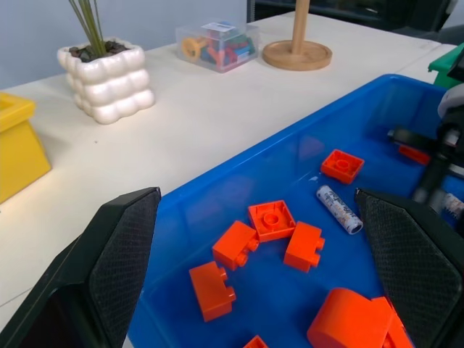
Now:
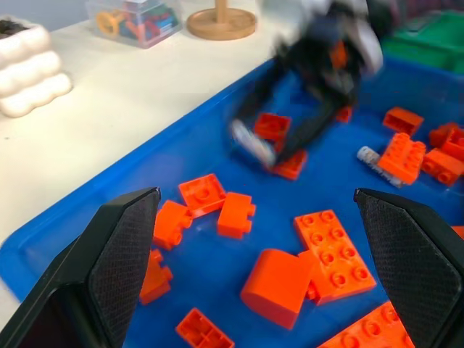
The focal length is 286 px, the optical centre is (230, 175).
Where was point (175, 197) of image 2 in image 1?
[243, 218]
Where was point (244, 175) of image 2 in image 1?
[314, 206]
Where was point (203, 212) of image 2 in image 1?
[271, 237]
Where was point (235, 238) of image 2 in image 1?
[301, 270]
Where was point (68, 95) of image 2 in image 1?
[150, 109]
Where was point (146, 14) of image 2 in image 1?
[227, 41]
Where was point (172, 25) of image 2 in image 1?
[249, 53]
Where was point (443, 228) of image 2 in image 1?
on the gripper
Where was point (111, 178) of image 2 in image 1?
[193, 192]
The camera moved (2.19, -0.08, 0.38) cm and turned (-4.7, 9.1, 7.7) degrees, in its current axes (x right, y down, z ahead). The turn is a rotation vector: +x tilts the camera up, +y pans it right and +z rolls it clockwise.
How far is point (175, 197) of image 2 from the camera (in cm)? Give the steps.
Same point in image 1: (243, 218)
Lens distortion: small
Corrected for the turn = (243, 218) rotated by (4.7, -9.1, -7.7) degrees = (202, 195)
Disparity in x = 202 - 175 = 27 px
Pixels from centre = 202 - 230 = -28 px
Depth = (focal length * move right - pixels from centre * move ahead) / disparity = (286 * 2.19 - (-28) * 0.38) / 27 = (626.34 - (-10.64)) / 27 = 636.98 / 27 = 23.6 cm
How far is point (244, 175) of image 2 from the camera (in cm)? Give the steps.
Same point in image 1: (314, 206)
Lens distortion: small
Corrected for the turn = (314, 206) rotated by (4.7, -9.1, -7.7) degrees = (268, 174)
Disparity in x = 268 - 244 = 24 px
Pixels from centre = 268 - 230 = 38 px
Depth = (focal length * move right - pixels from centre * move ahead) / disparity = (286 * 2.19 - 38 * 0.38) / 24 = (626.34 - 14.44) / 24 = 611.9 / 24 = 25.5 cm
